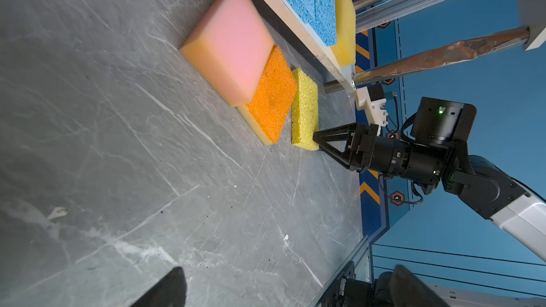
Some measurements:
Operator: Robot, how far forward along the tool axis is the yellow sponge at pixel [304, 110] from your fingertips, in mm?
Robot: 291
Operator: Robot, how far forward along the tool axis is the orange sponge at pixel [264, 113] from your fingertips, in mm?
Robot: 190
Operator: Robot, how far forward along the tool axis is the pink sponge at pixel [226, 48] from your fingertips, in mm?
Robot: 159
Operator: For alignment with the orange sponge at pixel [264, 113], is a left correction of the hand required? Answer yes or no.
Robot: yes
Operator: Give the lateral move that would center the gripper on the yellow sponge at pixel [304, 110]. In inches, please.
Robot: right: 1.2
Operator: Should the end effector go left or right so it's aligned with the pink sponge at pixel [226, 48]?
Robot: left
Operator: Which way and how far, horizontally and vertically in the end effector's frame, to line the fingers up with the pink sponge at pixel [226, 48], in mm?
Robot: left: 55, then up: 85
